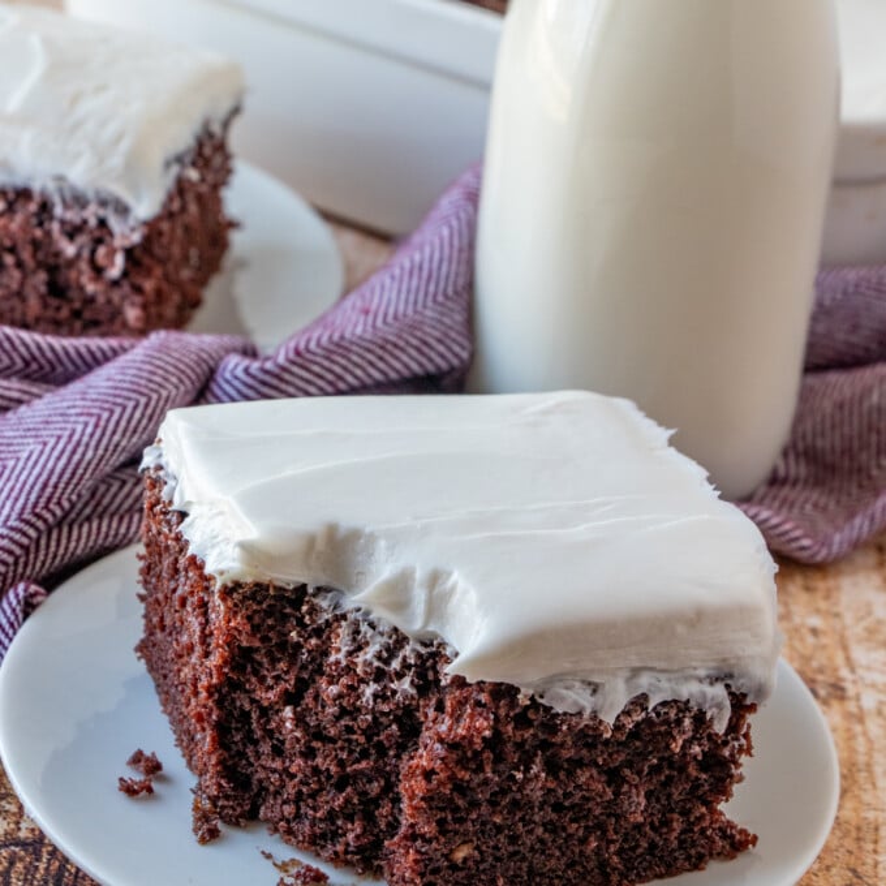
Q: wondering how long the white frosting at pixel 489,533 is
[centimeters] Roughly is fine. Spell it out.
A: eleven centimetres
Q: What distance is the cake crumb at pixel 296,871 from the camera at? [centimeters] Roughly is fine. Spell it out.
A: thirty-nine centimetres
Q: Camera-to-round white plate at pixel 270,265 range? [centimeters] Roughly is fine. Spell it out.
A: sixty centimetres
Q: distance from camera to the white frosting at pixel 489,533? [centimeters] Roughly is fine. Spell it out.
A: thirty-eight centimetres
